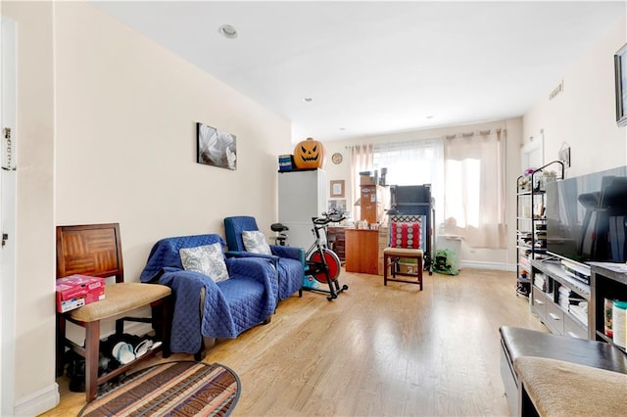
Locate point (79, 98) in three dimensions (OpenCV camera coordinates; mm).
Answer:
(-1690, -797, 1899)

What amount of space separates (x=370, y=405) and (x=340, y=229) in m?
3.97

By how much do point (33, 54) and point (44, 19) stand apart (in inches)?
8.5

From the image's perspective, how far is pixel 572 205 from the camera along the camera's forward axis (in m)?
2.01

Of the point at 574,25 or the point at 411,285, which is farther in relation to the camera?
the point at 411,285

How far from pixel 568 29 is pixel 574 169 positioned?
138cm

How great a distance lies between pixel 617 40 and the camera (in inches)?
83.3

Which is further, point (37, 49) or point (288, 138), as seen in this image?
point (288, 138)

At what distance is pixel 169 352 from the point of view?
1.97 meters

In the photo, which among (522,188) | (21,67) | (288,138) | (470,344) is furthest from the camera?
(288,138)

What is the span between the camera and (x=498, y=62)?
2.74 m

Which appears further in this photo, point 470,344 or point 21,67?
point 470,344

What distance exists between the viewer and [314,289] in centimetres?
346

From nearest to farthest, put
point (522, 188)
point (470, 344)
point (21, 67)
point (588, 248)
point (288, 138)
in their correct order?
point (21, 67), point (588, 248), point (470, 344), point (522, 188), point (288, 138)

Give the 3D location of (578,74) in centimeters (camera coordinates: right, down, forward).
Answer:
(271, -137, 269)

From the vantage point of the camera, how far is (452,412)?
1386mm

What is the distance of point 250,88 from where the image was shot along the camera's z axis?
3.34 metres

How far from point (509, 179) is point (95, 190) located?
18.7ft

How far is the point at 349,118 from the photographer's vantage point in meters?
4.48

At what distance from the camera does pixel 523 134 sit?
440 cm

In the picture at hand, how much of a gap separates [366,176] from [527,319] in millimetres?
2931

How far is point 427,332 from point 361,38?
2664 millimetres

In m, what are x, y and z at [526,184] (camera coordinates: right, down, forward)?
(2.63, -0.30, 3.24)
